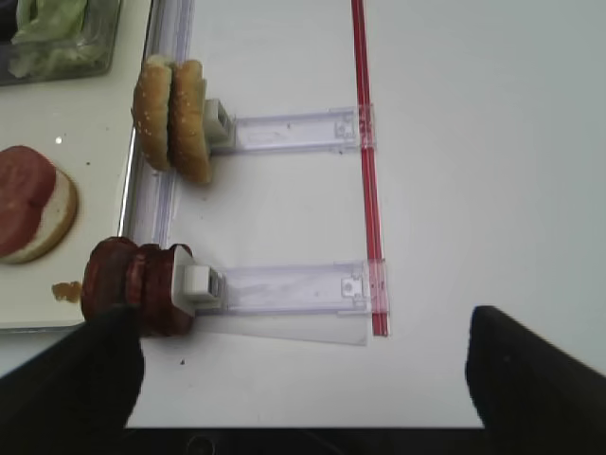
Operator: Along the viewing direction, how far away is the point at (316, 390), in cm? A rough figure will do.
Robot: approx. 31 cm
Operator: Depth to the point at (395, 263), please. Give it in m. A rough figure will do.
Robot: approx. 0.33 m
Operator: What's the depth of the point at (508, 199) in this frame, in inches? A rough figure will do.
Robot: approx. 13 in
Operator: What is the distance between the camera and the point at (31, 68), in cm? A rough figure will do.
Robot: approx. 42 cm
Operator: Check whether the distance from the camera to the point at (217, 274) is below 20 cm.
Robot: no
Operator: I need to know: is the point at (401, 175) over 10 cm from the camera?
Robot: yes
